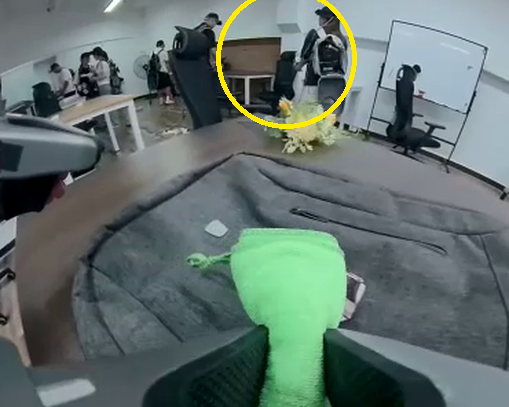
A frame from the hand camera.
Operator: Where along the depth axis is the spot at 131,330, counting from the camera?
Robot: I'd estimate 13.2 centimetres.
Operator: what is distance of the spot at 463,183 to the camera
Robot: Roughly 36.9 centimetres from the viewpoint.
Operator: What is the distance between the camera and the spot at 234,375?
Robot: Roughly 6.8 centimetres.
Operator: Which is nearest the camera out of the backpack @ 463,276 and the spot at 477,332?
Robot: Looks like the spot at 477,332.
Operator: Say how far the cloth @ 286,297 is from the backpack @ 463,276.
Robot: Best guess: 16.7 centimetres.
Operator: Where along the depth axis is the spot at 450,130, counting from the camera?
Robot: Its depth is about 197.4 centimetres.
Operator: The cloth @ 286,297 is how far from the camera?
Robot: About 9.2 centimetres from the camera.
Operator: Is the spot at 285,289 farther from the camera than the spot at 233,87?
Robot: No
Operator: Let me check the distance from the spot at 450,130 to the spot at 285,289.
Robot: Around 333.6 centimetres, point to point.
